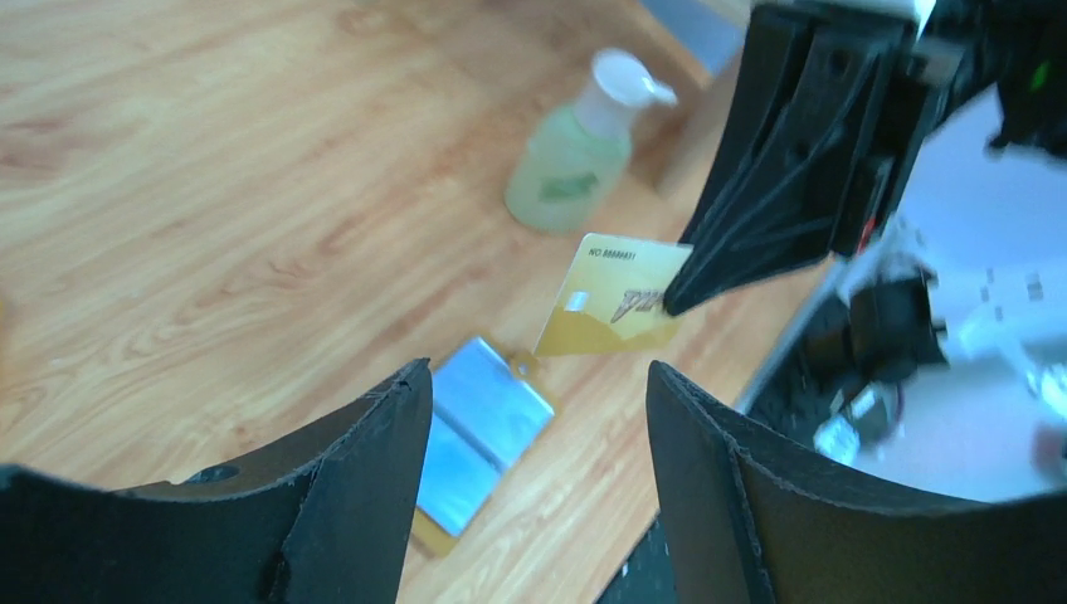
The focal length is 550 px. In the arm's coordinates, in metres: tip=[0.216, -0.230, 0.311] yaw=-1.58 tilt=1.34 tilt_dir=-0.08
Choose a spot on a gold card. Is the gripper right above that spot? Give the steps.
Gold card: at (609, 317)
Where the gripper would land: (419, 493)
Offset right in the picture ≈ 0.045 m
Offset up in the picture ≈ 0.043 m
Picture right, in the arm's axes = (cos(yaw), sin(yaw)) = (cos(-1.58), sin(-1.58)) = (-0.009, -1.000)
Picture up, in the arm's axes = (-sin(yaw), cos(yaw)) = (1.000, -0.009)
Move = offset right × picture right + offset up × picture up = 0.045 × (-0.009, -1.000) + 0.043 × (1.000, -0.009) = (0.043, -0.045) m
New position = tip + move = (0.216, -0.230) + (0.043, -0.045) = (0.259, -0.275) m
Length of the move = √(0.043² + (-0.045)²) = 0.062 m
Lined up (within 0.02 m)? 0.062 ≥ 0.02, so no
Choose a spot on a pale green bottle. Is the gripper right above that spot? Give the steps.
Pale green bottle: at (579, 147)
Where the gripper would land: (419, 493)
Offset right in the picture ≈ 0.085 m
Offset up in the picture ≈ 0.250 m
Picture right, in the arm's axes = (cos(yaw), sin(yaw)) = (cos(-1.58), sin(-1.58)) = (-0.009, -1.000)
Picture up, in the arm's axes = (-sin(yaw), cos(yaw)) = (1.000, -0.009)
Move = offset right × picture right + offset up × picture up = 0.085 × (-0.009, -1.000) + 0.250 × (1.000, -0.009) = (0.249, -0.087) m
New position = tip + move = (0.216, -0.230) + (0.249, -0.087) = (0.465, -0.317) m
Length of the move = √(0.249² + (-0.087)²) = 0.264 m
Lined up (within 0.02 m)? 0.264 ≥ 0.02, so no
